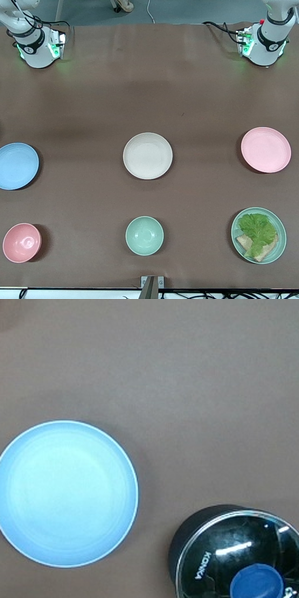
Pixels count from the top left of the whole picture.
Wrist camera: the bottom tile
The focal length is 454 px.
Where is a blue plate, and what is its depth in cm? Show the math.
Pixel: (64, 492)
Opposite edges: (64, 420), (64, 568)
Apparent span = 568 - 420 = 148 px
Real span ≈ 20.2 cm
Distance = focal length · real span / apparent span = 454 · 20.2 / 148 = 62.0 cm
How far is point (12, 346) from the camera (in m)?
0.602
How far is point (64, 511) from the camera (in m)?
0.633
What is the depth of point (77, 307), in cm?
59.4
